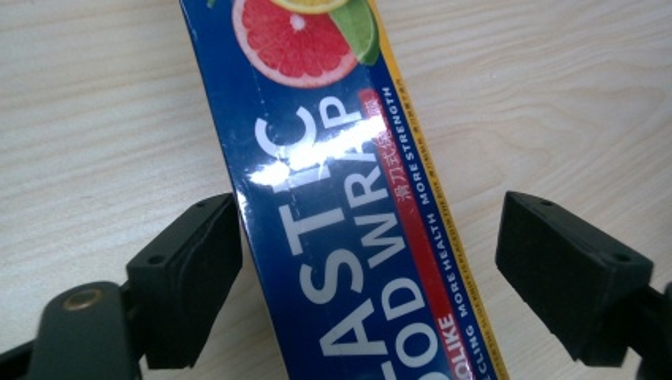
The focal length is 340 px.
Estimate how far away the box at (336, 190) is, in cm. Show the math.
Physical size ≈ 4.7 cm
Edge pixels: (242, 218), (428, 163)
Size in pixels = sqrt((428 - 242)^2 + (218 - 163)^2) = 194 px
Depth = focal length * physical size / size in pixels = 340 * 4.7 / 194 = 8.2 cm
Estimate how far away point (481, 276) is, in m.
0.144
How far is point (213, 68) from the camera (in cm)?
7.8
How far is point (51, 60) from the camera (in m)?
0.118
